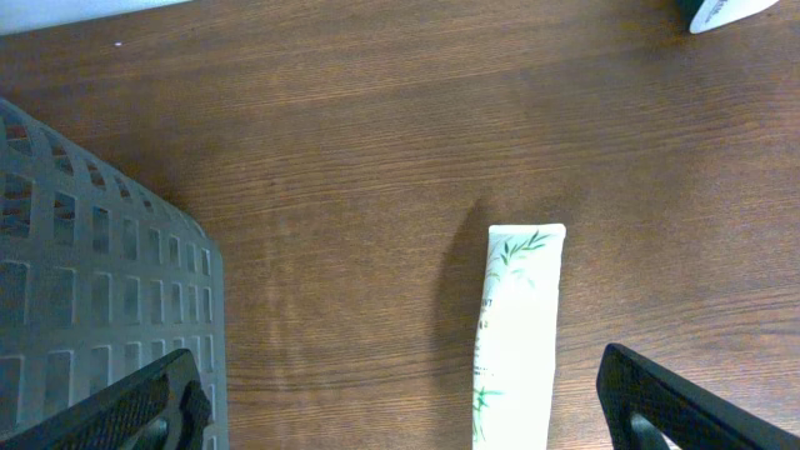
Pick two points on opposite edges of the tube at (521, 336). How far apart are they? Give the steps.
Real span ≈ 5.6 cm
Edges: (477, 333), (554, 339)
Span in pixels = √((554 - 477)² + (339 - 333)²) = 77 px
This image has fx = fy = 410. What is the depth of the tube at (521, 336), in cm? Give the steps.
Depth = focal length × real span / span in pixels = 410 × 5.6 / 77 = 29.8 cm
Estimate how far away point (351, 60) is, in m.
0.412
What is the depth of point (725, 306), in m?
0.324
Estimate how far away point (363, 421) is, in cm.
33.5
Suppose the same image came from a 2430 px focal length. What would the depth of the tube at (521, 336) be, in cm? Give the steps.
Depth = focal length × real span / span in pixels = 2430 × 5.6 / 77 = 176.7 cm
